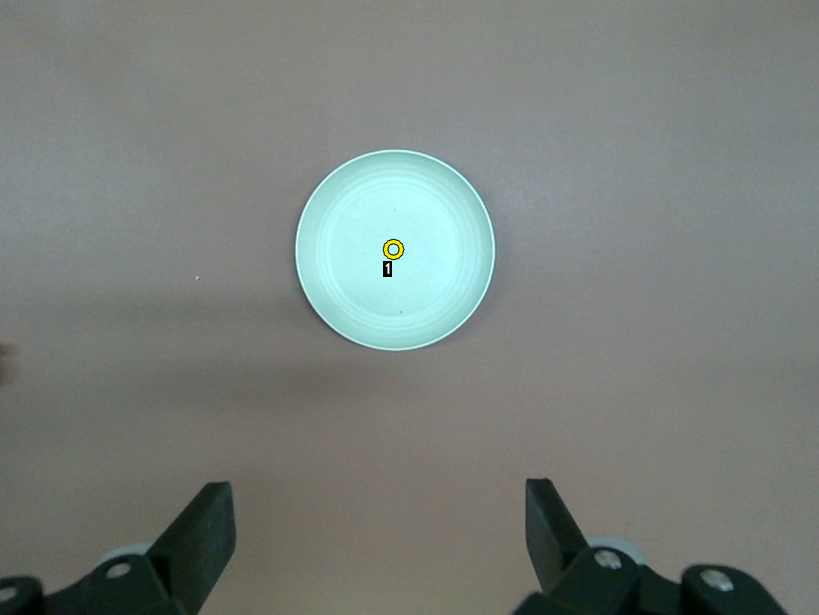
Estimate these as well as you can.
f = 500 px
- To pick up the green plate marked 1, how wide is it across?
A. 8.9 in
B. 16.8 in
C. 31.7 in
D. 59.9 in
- A
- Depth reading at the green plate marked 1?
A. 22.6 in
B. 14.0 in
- A
